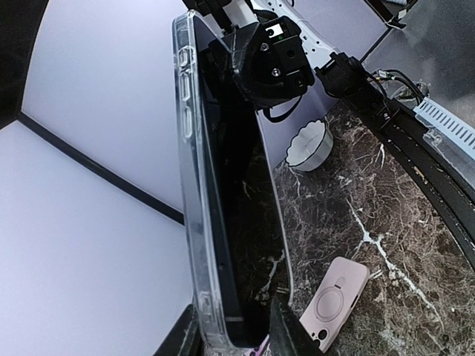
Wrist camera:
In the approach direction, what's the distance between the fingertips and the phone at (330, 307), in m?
The phone at (330, 307) is 0.157 meters ahead.
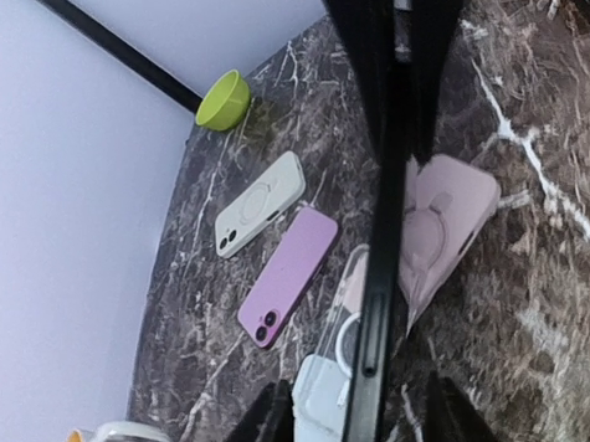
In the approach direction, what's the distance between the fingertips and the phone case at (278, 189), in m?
The phone case at (278, 189) is 0.379 meters ahead.
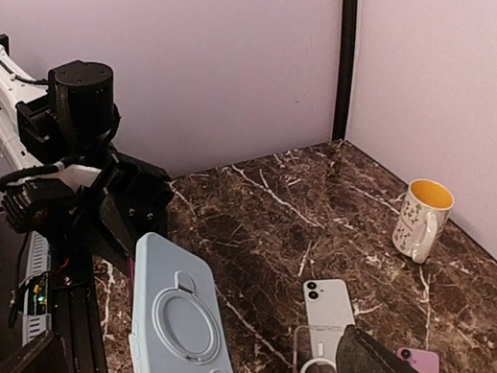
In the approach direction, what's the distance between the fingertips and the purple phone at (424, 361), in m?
The purple phone at (424, 361) is 0.139 meters ahead.
